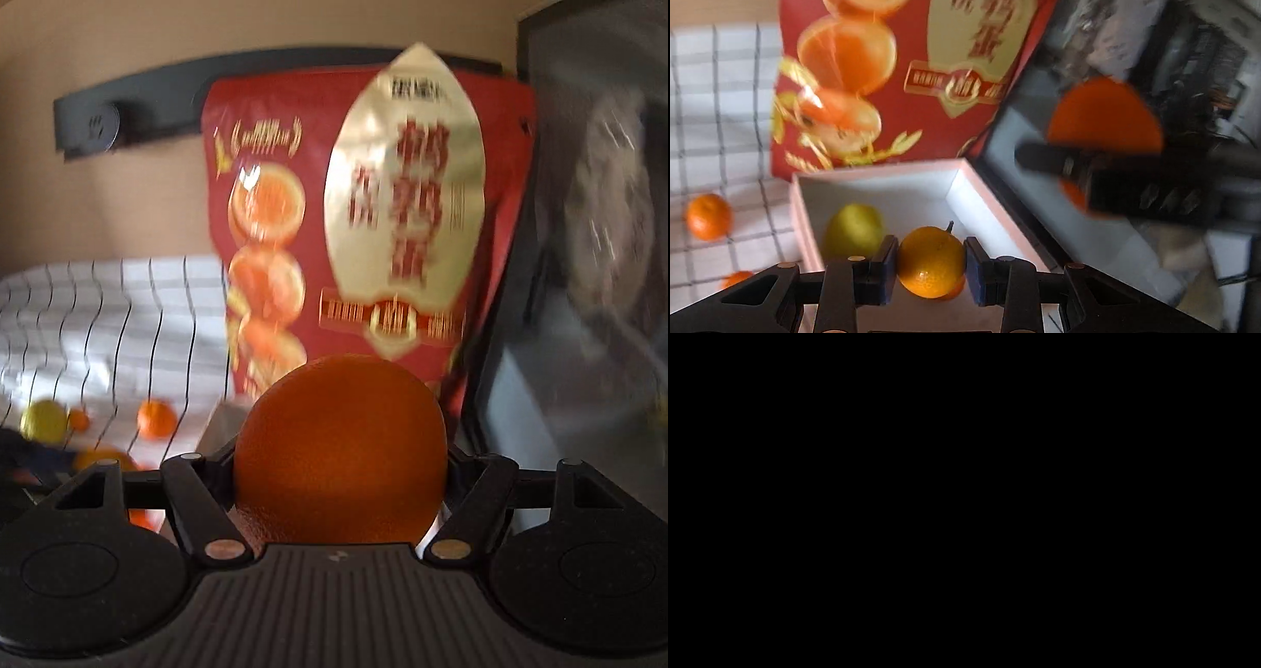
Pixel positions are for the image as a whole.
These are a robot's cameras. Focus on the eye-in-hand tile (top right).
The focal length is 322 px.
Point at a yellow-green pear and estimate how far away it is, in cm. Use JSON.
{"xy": [851, 229], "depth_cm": 26.2}
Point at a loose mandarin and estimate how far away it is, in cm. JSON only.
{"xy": [708, 217], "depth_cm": 23.9}
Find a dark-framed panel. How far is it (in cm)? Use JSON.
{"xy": [1163, 56], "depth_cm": 23.8}
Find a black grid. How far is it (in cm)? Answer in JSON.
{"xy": [691, 120], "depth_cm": 27.3}
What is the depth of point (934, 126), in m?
0.321
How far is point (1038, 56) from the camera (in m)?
0.404
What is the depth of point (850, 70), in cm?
26.4
